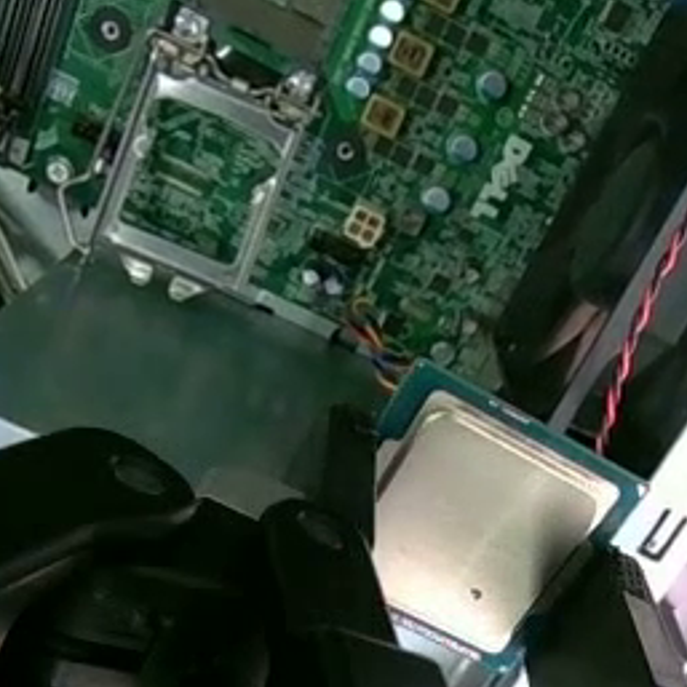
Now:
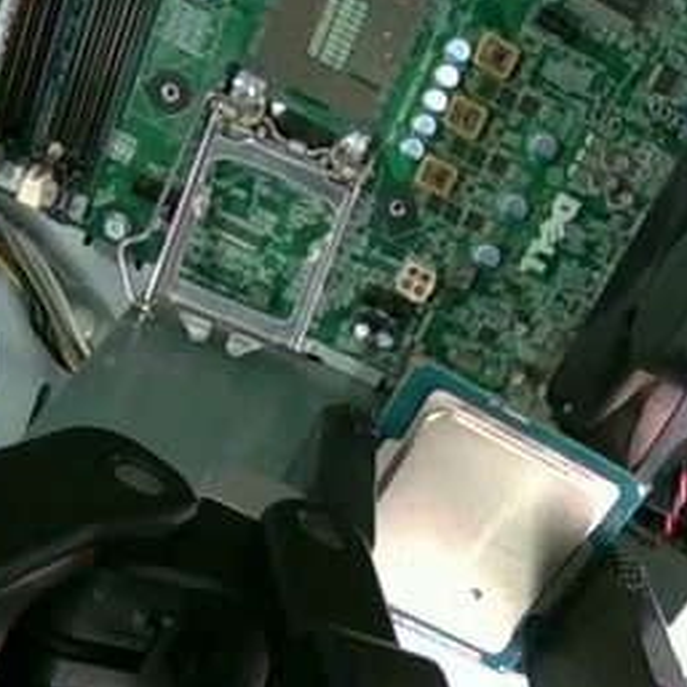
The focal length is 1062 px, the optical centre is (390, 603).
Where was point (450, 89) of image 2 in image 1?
[396, 25]
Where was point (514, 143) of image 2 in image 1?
[463, 82]
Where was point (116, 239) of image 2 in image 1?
[58, 182]
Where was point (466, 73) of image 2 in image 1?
[412, 9]
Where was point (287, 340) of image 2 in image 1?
[231, 285]
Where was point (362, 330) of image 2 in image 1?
[310, 277]
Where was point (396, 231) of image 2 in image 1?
[345, 175]
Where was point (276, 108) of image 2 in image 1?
[219, 47]
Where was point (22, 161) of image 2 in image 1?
out of view
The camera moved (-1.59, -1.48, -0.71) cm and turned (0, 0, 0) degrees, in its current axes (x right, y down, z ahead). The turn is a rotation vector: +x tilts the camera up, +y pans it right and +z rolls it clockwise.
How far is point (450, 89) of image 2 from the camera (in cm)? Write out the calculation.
Same point in image 1: (396, 25)
Lens distortion: small
Corrected for the turn = (396, 25) rotated by (0, 0, 0) degrees = (396, 25)
Shift in y = 25 - 89 = -64 px
Pixels from centre = 25 - 603 = -578 px
Depth = (focal length × move down - pixels from centre × move ahead) / shift = (1062 × (-1.48) - (-578) × (-0.71)) / (-64) = (-1571.76 - 410.38) / (-64) = -1982.14 / (-64) = 31.0 cm
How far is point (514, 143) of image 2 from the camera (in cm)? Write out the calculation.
Same point in image 1: (463, 82)
Lens distortion: small
Corrected for the turn = (463, 82) rotated by (0, 0, 0) degrees = (463, 82)
Shift in y = 82 - 143 = -61 px
Pixels from centre = 82 - 603 = -521 px
Depth = (focal length × move down - pixels from centre × move ahead) / shift = (1062 × (-1.48) - (-521) × (-0.71)) / (-61) = (-1571.76 - 369.91) / (-61) = -1941.67 / (-61) = 31.8 cm
